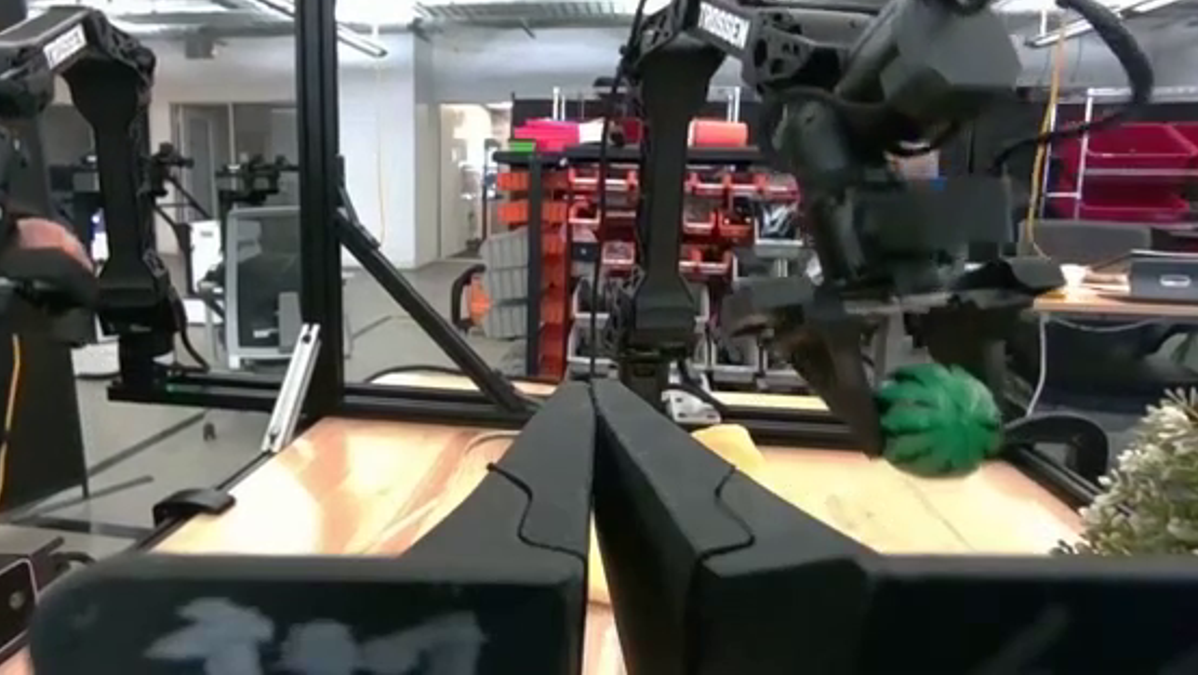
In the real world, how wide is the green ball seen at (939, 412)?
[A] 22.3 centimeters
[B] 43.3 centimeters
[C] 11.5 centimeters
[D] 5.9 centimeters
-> D
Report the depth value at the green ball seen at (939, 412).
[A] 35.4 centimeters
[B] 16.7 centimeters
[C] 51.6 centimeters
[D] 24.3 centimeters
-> A
